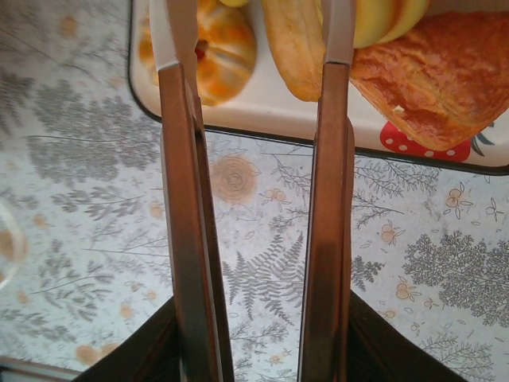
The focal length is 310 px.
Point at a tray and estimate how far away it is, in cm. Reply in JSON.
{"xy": [266, 111], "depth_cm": 27.3}
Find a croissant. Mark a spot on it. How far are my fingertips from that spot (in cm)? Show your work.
Where the fingertips would meet: pixel (262, 297), depth ≈ 9.6 cm
Croissant: pixel (437, 81), depth ≈ 21.0 cm
Forward = object depth - fingertip depth = 21.0 - 9.6 = 11.4 cm
Right of the fingertips ≈ 12.2 cm
Down from the fingertips ≈ -10.9 cm
Straight-line distance = √(forward² + right² + down²) = √(11.4² + 12.2² + (-10.9)²) = 19.9 cm
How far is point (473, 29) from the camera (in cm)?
19.8
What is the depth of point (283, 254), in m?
0.302
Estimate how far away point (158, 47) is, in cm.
8.6
